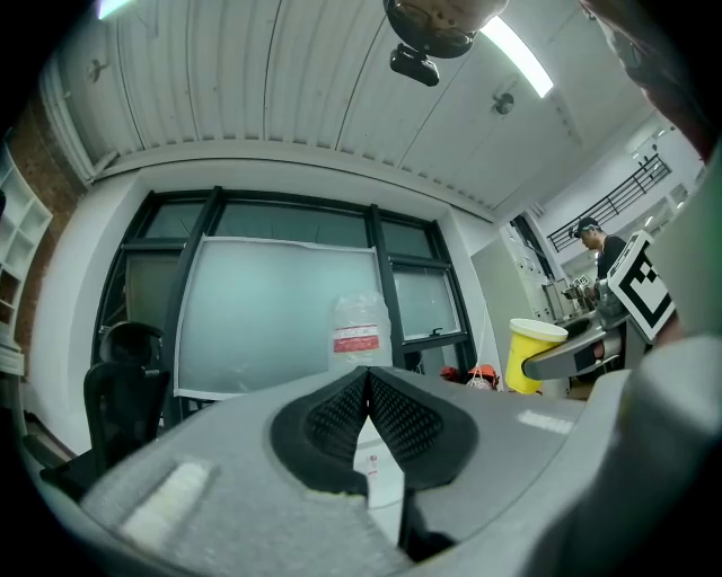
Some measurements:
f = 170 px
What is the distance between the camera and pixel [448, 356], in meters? 1.732
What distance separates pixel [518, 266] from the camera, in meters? 1.141
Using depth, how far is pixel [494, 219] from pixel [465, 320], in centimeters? 191.8
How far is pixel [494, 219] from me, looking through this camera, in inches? 88.4
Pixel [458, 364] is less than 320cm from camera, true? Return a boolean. true
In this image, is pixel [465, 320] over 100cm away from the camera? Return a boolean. true
